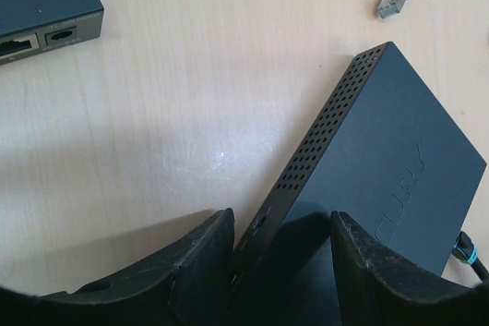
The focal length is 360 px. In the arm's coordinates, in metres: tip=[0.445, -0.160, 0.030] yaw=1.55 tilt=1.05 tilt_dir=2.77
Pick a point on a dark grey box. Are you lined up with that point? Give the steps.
Dark grey box: pixel (50, 7)
Going straight down, the gripper lands at: (281, 218)
Offset right in the image ≈ -0.081 m
Offset up in the image ≈ 0.060 m
Image right, in the arm's axes = (cos(yaw), sin(yaw)) = (cos(1.55), sin(1.55)) = (0.021, 1.000)
Image up, in the arm's axes = (-sin(yaw), cos(yaw)) = (-1.000, 0.021)
Move = offset right · image right + offset up · image up = -0.081 · (0.021, 1.000) + 0.060 · (-1.000, 0.021) = (-0.062, -0.080) m
Target = tip + move = (0.445, -0.160) + (-0.062, -0.080) = (0.383, -0.240) m
Length of the move = √((-0.062)² + (-0.080)²) = 0.101 m
Lined up (within 0.02 m)? 0.101 ≥ 0.02, so no
